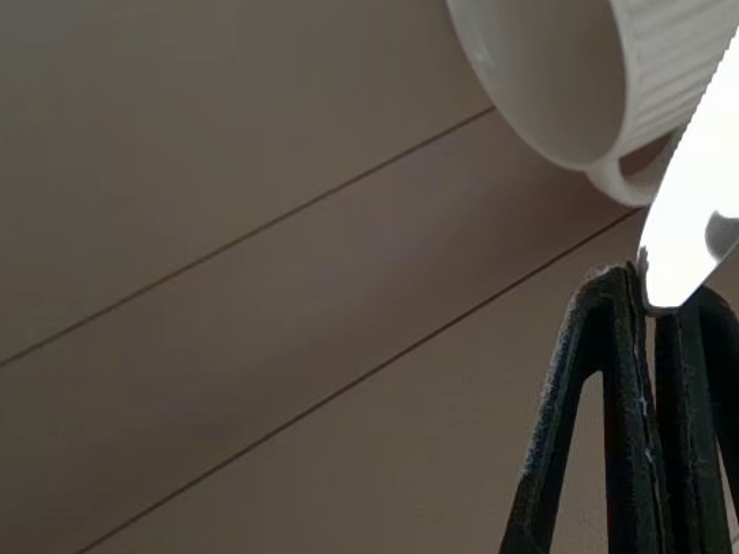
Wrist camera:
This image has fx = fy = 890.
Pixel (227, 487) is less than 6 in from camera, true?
no

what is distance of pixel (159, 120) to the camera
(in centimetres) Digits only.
27.5

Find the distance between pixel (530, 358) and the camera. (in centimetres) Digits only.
31.9

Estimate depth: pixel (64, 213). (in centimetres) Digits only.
28.0

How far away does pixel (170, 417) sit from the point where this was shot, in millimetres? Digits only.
316

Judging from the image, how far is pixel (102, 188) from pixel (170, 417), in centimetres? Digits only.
8.1

